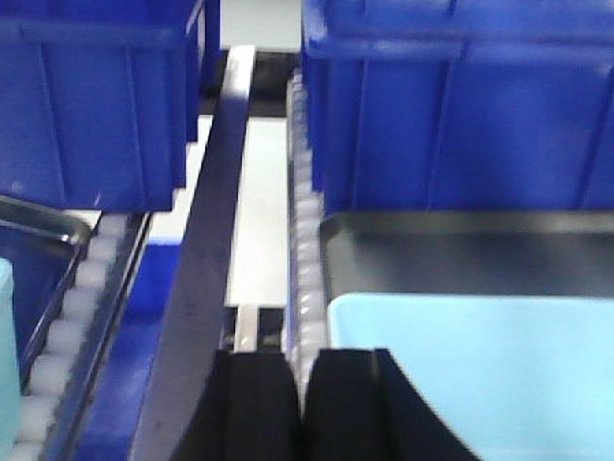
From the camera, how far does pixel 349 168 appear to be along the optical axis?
58.4 centimetres

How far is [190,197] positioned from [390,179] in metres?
0.185

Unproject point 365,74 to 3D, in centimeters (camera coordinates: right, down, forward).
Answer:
(4.6, -12.3, 53.1)

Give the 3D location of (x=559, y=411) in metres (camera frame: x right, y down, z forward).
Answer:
(0.141, 0.101, 0.385)

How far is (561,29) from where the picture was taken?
0.528 meters

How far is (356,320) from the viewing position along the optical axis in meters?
0.350

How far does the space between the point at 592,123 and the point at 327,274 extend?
254 mm

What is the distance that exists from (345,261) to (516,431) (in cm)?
20.9

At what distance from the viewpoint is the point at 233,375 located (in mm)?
106

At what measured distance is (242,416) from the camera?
0.313 ft

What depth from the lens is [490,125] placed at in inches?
22.17

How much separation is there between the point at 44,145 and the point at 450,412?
15.20 inches

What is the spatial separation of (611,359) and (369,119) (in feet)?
0.885

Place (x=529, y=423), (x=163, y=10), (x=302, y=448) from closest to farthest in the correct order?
(x=302, y=448) → (x=529, y=423) → (x=163, y=10)

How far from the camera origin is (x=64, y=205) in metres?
0.589

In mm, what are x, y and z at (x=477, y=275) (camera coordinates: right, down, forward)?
(137, 36, 548)

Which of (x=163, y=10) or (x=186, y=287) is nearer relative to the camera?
(x=186, y=287)

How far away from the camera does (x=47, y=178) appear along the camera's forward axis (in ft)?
1.890

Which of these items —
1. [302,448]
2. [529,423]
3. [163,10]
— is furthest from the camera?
[163,10]

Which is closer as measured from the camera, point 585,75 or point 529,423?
point 529,423

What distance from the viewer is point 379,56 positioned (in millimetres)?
517

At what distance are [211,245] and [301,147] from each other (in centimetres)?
22.7

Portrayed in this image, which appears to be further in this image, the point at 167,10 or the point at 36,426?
the point at 167,10
